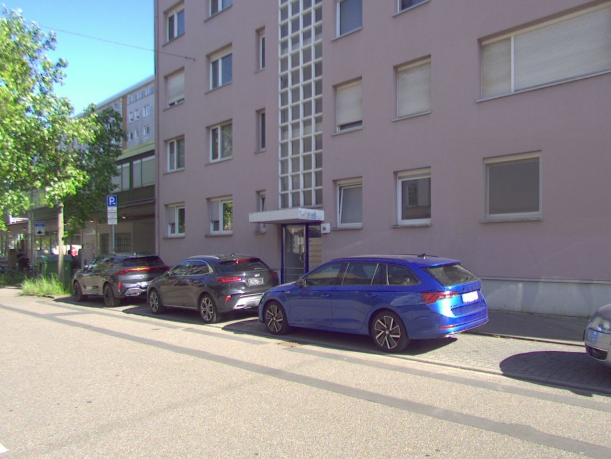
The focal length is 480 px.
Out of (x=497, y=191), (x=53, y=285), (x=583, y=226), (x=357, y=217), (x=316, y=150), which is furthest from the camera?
(x=53, y=285)

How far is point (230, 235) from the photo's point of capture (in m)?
18.2

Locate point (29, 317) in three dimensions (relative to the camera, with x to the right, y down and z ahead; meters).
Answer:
(-6.96, 2.19, 12.69)

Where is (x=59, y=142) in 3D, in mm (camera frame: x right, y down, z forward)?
(-9924, -3415, 20524)

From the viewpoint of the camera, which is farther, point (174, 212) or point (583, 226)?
point (174, 212)

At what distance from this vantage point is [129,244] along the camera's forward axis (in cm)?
3067

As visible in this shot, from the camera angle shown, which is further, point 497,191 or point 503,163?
point 497,191

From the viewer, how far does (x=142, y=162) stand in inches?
1100

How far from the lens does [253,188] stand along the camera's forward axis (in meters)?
17.0

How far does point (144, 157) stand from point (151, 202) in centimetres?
276

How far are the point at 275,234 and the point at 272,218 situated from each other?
159cm

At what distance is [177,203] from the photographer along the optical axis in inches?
819

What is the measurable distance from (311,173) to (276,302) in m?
6.71

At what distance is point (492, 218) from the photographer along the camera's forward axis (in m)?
10.8

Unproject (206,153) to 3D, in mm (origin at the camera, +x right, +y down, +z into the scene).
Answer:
(-3839, -2895, 19414)

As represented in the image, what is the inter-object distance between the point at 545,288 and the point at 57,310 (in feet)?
44.7

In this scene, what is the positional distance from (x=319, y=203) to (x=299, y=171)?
2.35 meters

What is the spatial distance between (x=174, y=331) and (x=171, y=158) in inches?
529

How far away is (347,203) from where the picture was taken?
14.3 metres

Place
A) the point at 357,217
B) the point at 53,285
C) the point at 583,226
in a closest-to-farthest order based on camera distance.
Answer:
the point at 583,226, the point at 357,217, the point at 53,285

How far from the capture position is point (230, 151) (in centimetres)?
1849

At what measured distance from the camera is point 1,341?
351 inches
